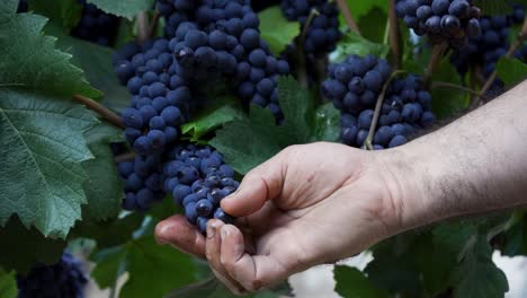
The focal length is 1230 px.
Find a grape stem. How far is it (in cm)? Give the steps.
Position in the image: (378, 110)
Endpoints: (366, 148), (396, 70)
Apparent span = √((396 - 366)² + (148 - 70)²) = 84 px
Real span ≈ 6.5 cm
Distance = focal length · real span / apparent span = 1230 · 6.5 / 84 = 95.2 cm
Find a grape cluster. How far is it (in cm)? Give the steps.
Position in the image: (152, 96)
Endpoints: (148, 43), (158, 152)
Apparent span = √((158 - 148)² + (152 - 43)²) = 109 px
Real span ≈ 8.6 cm
Distance = focal length · real span / apparent span = 1230 · 8.6 / 109 = 97.0 cm
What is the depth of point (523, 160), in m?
0.879
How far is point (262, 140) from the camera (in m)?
0.975
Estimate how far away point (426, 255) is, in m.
1.067
